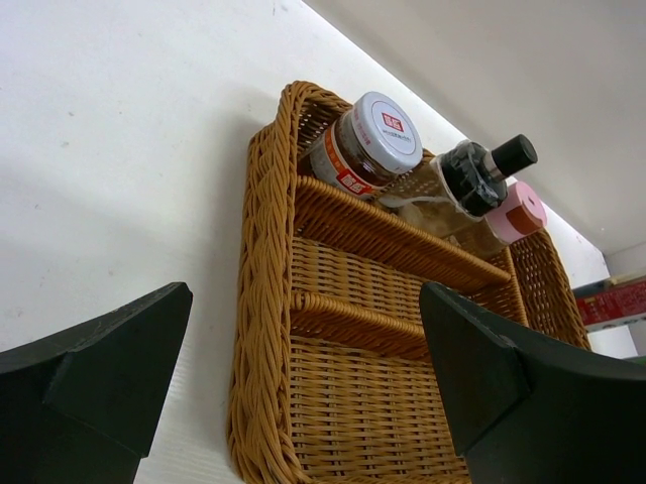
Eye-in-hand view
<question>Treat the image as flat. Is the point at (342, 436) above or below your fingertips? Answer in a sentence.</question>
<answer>The point at (342, 436) appears below the fingertips in the image.</answer>
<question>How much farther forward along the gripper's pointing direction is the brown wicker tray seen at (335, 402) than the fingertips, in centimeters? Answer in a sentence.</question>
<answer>Looking down the gripper's axis, the fingertips are behind the brown wicker tray seen at (335, 402) by 0.6 centimeters.</answer>
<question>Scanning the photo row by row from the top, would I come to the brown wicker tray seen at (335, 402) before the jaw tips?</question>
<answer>No.</answer>
